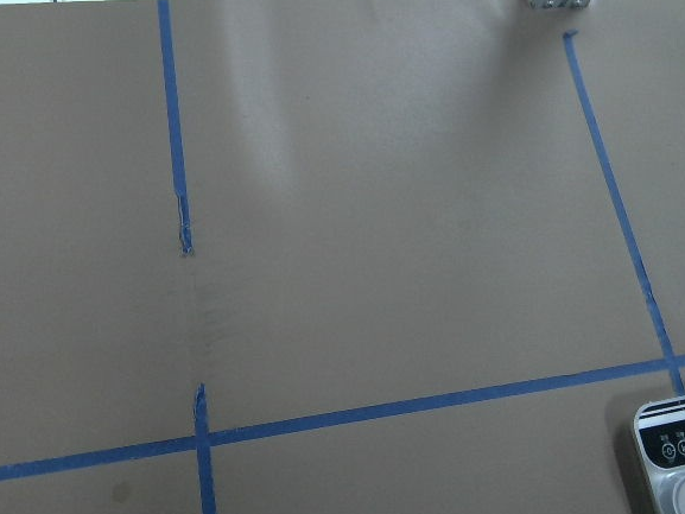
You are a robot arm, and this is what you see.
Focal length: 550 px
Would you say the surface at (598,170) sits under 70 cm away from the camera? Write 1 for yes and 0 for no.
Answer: 1
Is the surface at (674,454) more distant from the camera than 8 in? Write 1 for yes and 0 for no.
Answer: 1
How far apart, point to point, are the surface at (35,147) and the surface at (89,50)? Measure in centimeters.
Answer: 10.5 cm
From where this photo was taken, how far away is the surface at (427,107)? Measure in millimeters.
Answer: 529 mm
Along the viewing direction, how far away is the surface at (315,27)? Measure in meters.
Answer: 0.539 m
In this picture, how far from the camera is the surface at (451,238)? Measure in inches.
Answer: 19.3 in
